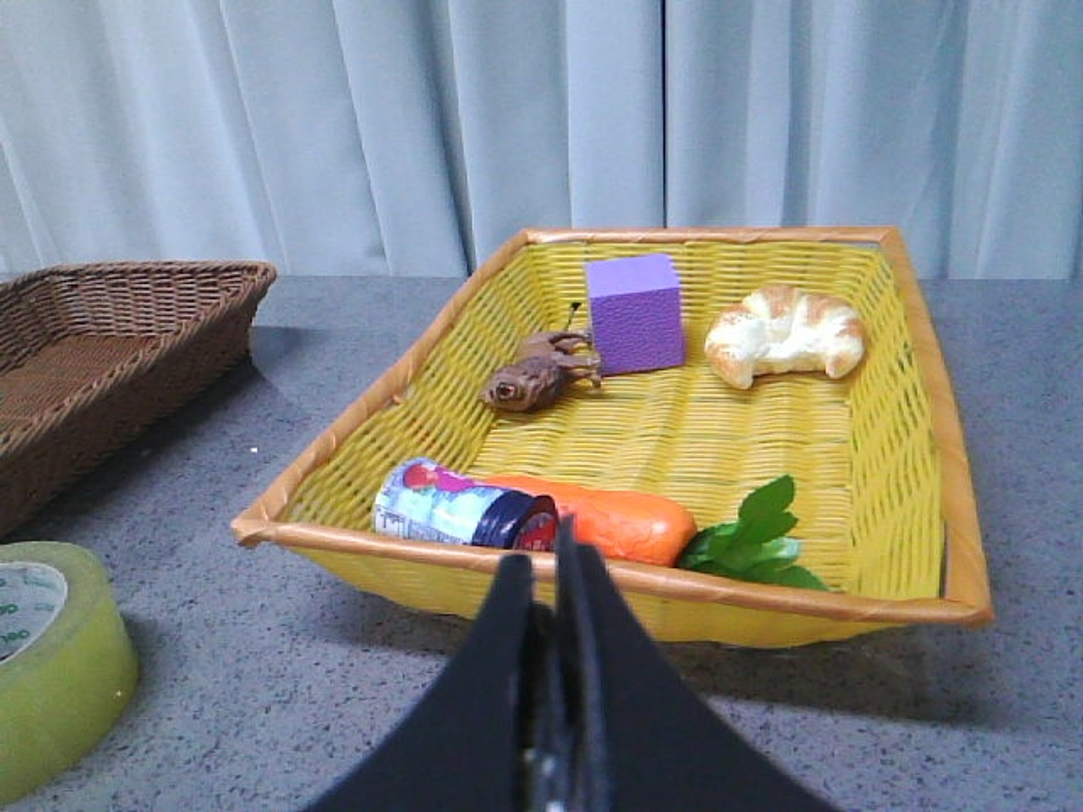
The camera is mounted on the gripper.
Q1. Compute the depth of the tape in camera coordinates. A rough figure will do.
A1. 325 mm

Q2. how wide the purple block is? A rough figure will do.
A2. 59 mm

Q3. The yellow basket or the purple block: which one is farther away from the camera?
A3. The purple block

